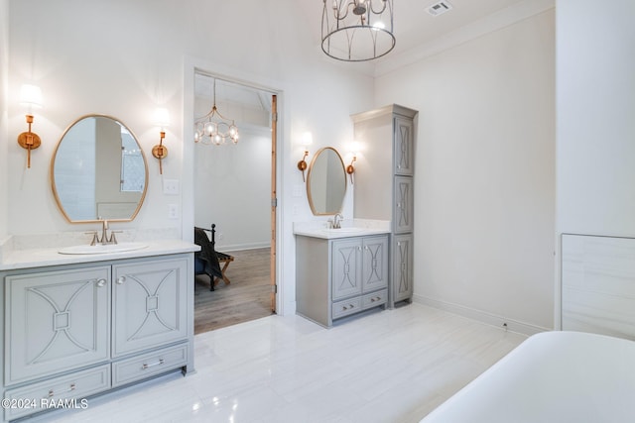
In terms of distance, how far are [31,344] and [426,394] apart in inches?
89.6

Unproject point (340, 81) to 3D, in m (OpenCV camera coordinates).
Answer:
(0.28, -1.57, 3.91)

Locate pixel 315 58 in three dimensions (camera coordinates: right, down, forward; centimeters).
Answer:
(-3, -173, 366)

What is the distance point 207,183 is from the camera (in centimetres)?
688

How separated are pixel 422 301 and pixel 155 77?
3.51 meters

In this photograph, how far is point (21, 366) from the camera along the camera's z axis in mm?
1697

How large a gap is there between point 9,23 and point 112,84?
24.1 inches

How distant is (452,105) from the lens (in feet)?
11.3

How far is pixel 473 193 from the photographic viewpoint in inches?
130

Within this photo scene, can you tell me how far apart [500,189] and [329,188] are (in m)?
1.76

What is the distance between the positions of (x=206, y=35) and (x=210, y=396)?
9.47 ft

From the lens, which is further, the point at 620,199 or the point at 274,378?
the point at 274,378

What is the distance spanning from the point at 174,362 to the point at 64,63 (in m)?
2.19

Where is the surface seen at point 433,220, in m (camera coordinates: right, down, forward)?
(1.31, 0.10, 3.66)

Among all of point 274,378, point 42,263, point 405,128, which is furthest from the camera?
point 405,128

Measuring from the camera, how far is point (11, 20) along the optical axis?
2.07 meters

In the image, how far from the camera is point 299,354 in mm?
2576

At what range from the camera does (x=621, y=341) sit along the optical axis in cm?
155

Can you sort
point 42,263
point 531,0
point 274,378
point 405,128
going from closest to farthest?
point 42,263, point 274,378, point 531,0, point 405,128

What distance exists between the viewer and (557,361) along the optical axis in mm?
1505

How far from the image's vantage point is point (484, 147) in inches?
126

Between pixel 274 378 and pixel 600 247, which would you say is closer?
pixel 600 247

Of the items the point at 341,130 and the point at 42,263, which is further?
the point at 341,130
